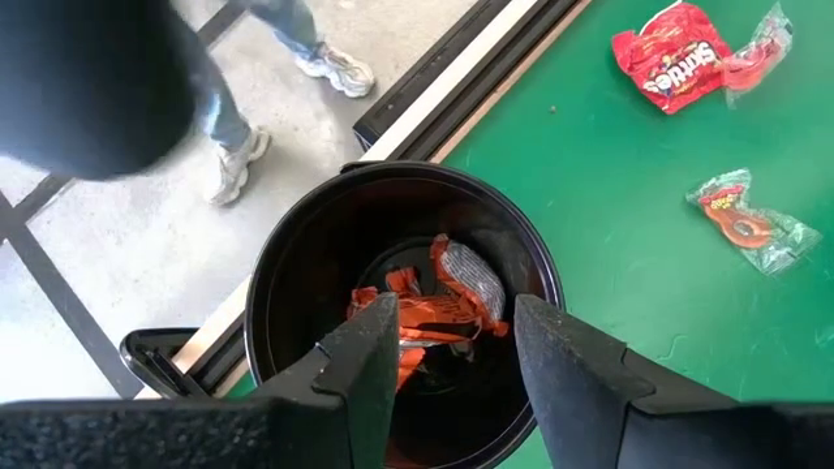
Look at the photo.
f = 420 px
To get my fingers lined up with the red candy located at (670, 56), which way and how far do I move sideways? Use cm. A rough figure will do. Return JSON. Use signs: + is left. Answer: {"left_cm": -17}
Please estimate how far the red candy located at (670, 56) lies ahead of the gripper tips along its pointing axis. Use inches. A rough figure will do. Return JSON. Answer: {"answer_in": 9}
